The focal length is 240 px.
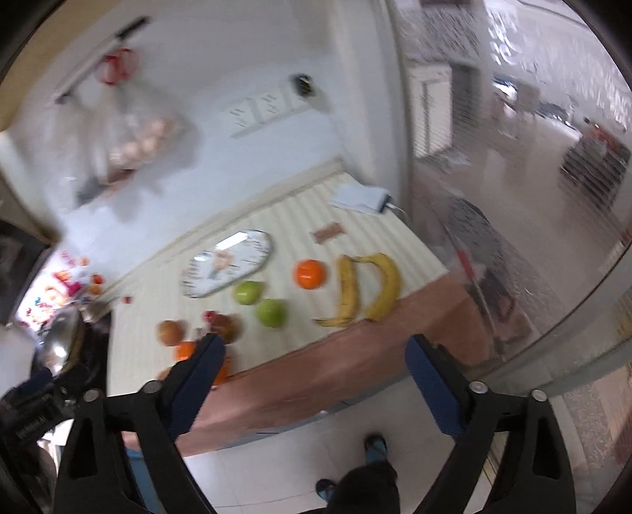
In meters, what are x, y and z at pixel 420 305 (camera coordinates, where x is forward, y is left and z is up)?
(0.430, -0.201, -0.070)

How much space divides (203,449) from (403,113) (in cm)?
108.6

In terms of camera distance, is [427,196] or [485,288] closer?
[485,288]

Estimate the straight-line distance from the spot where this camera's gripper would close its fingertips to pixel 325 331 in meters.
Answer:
0.339

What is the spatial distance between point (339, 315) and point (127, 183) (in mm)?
676

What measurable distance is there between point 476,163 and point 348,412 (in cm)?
110.1

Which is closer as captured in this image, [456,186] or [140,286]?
[456,186]

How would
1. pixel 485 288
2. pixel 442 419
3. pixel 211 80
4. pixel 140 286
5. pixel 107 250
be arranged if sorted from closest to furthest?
pixel 442 419 → pixel 211 80 → pixel 485 288 → pixel 107 250 → pixel 140 286

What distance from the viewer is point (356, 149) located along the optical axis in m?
0.685

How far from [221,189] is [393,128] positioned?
527 millimetres

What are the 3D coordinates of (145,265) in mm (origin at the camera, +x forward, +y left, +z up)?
(722, 606, 13)

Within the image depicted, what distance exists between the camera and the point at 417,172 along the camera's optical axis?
2.113 ft

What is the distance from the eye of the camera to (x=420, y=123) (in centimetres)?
50.7

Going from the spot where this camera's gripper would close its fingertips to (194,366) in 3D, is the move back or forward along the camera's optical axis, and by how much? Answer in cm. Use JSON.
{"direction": "back", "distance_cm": 4.4}

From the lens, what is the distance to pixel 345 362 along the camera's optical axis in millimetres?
410

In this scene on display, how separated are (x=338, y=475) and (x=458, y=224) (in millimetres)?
1138

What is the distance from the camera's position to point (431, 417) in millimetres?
878

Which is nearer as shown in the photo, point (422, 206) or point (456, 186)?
point (456, 186)

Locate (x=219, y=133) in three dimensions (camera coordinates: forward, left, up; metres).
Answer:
(0.548, 0.255, 0.363)

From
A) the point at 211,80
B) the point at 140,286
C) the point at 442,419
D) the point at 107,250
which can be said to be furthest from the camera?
the point at 140,286

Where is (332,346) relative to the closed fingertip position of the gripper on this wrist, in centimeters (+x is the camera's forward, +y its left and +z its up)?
(30.5, -3.3, -10.7)

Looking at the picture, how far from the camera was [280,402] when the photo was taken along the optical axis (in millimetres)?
410

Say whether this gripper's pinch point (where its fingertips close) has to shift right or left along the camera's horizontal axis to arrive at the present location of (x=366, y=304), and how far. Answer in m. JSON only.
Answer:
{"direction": "right", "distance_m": 0.101}

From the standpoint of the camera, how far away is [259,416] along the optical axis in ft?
1.395

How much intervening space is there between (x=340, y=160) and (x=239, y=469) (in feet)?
4.914

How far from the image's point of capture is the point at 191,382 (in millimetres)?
80

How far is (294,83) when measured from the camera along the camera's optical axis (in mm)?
512
